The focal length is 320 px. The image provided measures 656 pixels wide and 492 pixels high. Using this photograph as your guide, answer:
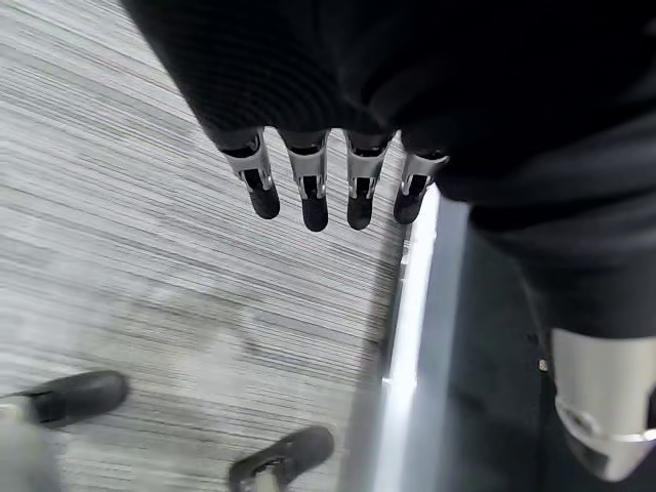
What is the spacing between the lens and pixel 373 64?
2.24 inches

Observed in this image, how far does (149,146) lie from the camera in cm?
51.6

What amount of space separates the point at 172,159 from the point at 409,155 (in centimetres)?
51.5

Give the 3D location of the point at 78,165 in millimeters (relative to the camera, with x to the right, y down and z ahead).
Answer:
(-384, -148, 482)

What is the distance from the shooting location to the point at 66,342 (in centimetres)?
45.0

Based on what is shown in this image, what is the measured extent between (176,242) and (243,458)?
1.160 feet

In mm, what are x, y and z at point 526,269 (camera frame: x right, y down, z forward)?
(44, 1, 75)

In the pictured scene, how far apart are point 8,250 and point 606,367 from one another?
0.63 metres

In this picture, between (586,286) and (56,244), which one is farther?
(56,244)

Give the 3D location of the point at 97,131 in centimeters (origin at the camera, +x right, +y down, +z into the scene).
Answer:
(-36.6, -20.5, 49.6)

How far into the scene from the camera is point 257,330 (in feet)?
1.73

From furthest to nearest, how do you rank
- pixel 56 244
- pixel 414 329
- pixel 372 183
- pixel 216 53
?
pixel 414 329 > pixel 56 244 > pixel 372 183 > pixel 216 53

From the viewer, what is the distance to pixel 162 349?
0.49 m

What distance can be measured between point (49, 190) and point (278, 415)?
0.48 metres

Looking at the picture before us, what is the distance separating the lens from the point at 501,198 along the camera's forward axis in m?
0.07

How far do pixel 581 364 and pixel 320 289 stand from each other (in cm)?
50.3

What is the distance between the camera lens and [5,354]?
1.393 feet

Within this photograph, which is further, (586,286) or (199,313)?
(199,313)

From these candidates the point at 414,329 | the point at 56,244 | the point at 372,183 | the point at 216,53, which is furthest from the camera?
the point at 414,329

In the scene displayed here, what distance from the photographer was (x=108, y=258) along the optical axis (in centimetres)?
47.7

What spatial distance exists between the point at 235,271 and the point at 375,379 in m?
0.32

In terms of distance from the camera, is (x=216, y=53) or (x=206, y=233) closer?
(x=216, y=53)

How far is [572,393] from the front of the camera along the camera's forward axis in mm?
85
